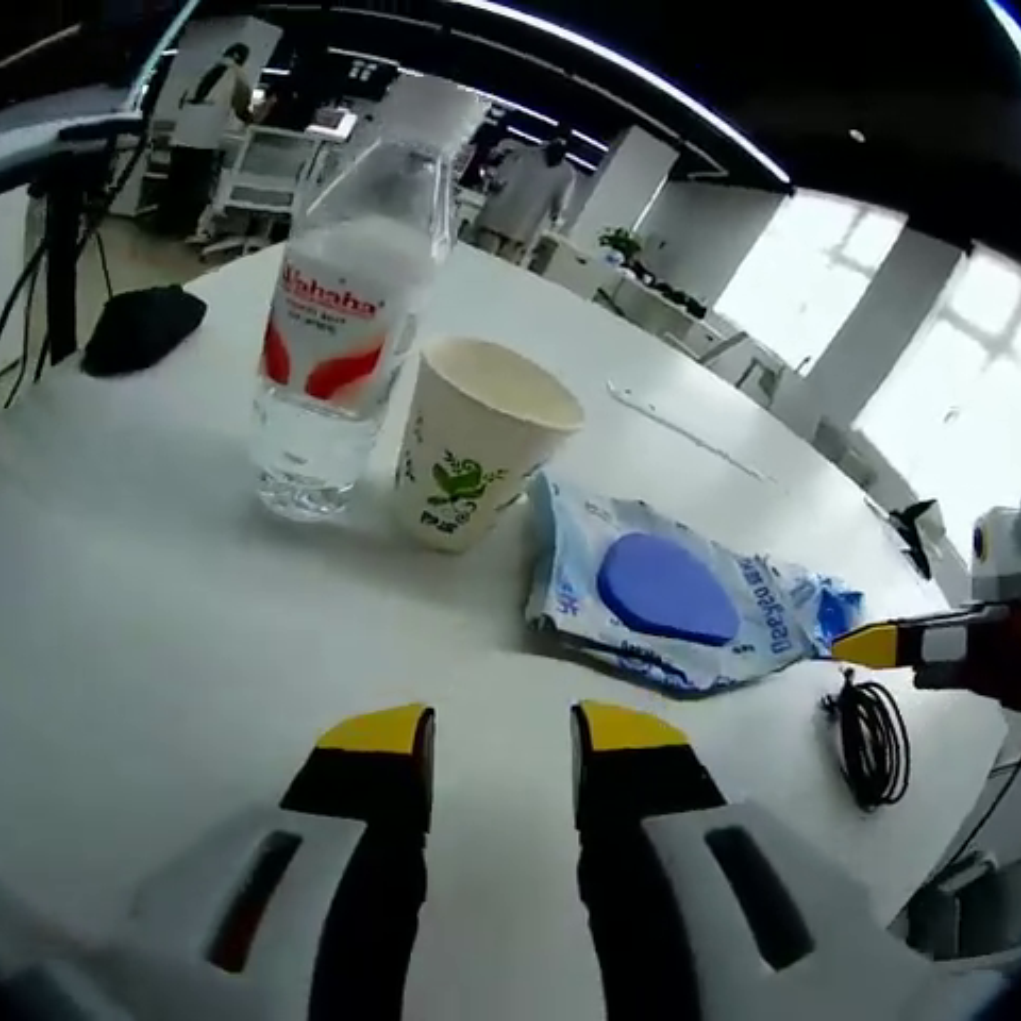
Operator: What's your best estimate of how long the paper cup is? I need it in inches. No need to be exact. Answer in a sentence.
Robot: The overall length of the paper cup works out to 4 inches.
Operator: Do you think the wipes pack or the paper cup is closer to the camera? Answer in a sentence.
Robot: Comparing how far the wipes pack and the paper cup are from the camera, the nearer is the paper cup.
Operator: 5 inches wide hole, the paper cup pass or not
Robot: Yep
